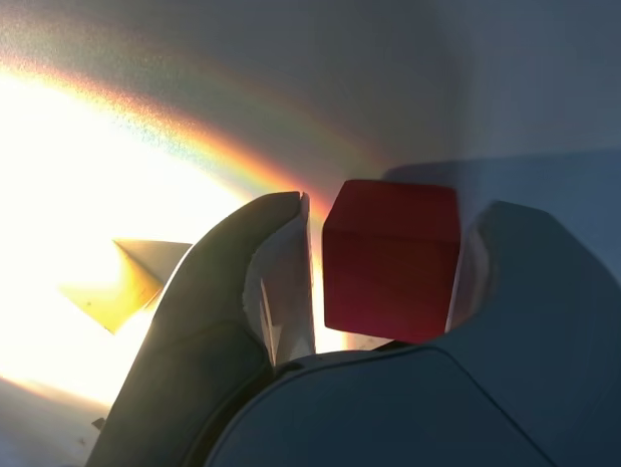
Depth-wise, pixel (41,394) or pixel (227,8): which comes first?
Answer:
pixel (227,8)
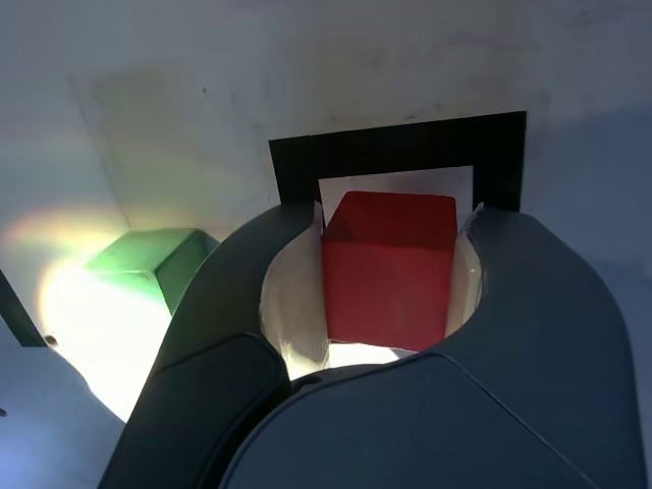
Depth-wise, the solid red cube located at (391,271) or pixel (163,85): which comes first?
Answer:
the solid red cube located at (391,271)
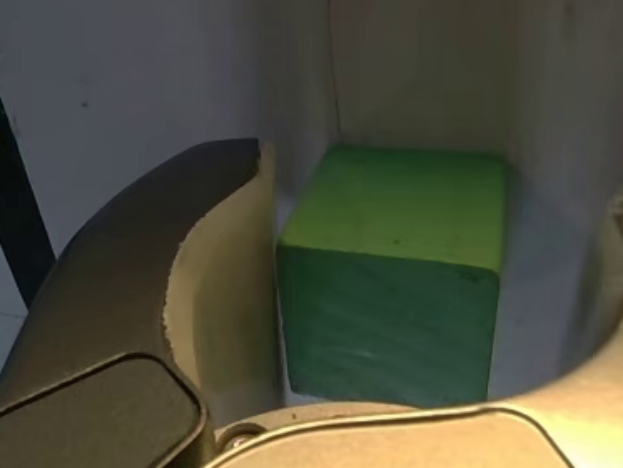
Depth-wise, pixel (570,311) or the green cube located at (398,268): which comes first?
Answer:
the green cube located at (398,268)
